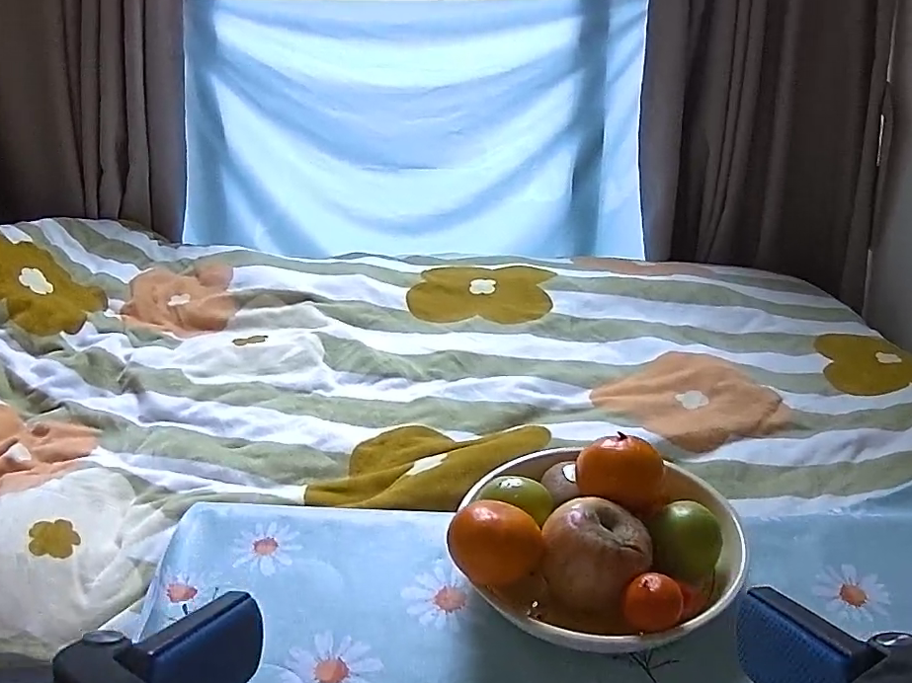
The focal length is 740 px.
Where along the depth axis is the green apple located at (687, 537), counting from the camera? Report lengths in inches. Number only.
18.6
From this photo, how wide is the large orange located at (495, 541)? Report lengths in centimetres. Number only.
5.4
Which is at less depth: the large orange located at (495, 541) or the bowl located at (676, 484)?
large orange
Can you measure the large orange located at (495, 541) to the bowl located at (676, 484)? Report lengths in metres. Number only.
0.181
